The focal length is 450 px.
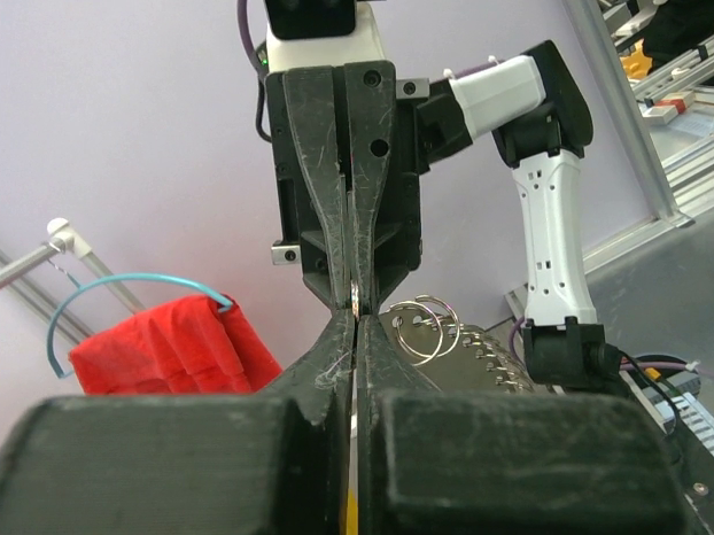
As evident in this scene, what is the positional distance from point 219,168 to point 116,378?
1.221 feet

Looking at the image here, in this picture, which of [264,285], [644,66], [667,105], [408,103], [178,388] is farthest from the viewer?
[644,66]

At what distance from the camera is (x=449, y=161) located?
72.4 cm

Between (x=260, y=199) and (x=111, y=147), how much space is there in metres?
0.24

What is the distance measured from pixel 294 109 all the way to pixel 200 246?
2.102 feet

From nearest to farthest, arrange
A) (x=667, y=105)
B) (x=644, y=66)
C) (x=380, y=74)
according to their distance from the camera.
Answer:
(x=380, y=74) < (x=667, y=105) < (x=644, y=66)

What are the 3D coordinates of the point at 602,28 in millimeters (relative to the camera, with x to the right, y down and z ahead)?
(345, -337, 626)

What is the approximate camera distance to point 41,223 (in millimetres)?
766

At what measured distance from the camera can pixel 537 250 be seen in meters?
0.50

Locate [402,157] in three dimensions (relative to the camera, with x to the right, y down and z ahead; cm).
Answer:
(2.3, -5.6, 22.9)

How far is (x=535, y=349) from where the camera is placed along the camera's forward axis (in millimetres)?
493

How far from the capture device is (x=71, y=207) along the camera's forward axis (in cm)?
75.5

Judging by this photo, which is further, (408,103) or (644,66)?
(644,66)

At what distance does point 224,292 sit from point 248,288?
46 millimetres

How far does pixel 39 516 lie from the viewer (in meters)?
0.03

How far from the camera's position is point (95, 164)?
0.73 m

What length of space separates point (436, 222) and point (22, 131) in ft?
2.23

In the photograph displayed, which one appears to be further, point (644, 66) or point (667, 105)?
point (644, 66)

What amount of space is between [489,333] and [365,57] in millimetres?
652

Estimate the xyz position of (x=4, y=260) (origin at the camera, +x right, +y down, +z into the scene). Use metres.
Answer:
(-0.622, -0.013, 0.786)

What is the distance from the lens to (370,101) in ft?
0.64

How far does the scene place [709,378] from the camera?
0.49m
